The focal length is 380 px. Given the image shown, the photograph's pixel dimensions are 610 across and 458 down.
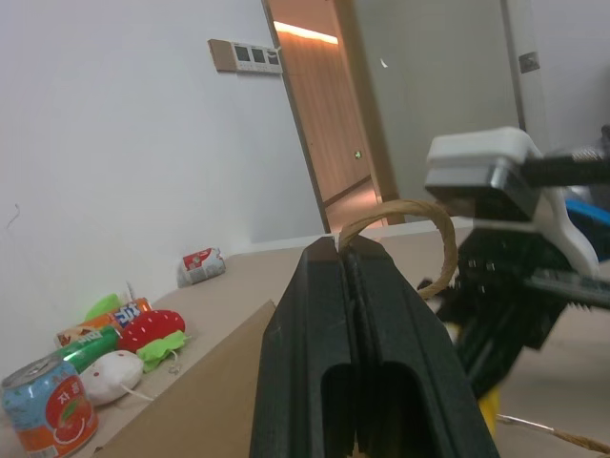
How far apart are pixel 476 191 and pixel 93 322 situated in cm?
63.0

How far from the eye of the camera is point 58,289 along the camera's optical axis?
64.5 cm

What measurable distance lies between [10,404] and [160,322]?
0.203 m

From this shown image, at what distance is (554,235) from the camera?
17.2 cm

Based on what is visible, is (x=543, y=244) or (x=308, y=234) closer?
(x=543, y=244)

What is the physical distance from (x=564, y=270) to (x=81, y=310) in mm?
735

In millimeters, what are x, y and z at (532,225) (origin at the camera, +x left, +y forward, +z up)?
(-106, 174, 2)

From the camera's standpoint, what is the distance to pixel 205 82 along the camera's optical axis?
97.5 cm

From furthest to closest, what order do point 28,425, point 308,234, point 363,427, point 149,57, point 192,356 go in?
1. point 308,234
2. point 149,57
3. point 192,356
4. point 28,425
5. point 363,427

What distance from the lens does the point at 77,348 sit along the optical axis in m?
0.514

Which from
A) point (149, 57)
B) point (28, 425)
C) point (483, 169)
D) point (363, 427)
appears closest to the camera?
point (363, 427)

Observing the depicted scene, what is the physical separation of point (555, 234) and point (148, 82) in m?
0.888

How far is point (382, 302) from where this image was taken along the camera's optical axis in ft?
0.215

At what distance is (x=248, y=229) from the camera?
3.447ft

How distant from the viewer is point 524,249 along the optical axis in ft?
0.571

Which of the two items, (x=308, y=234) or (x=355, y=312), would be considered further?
(x=308, y=234)

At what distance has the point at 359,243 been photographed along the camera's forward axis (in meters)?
0.086

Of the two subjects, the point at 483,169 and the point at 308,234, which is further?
the point at 308,234

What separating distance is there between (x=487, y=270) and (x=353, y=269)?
0.134 metres

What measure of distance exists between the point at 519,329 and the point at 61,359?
1.418 ft

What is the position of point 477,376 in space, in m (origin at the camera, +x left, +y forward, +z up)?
(-0.075, 0.161, -0.064)

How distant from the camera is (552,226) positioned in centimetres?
17.0

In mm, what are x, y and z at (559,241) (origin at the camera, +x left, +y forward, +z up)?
(-118, 172, -6)
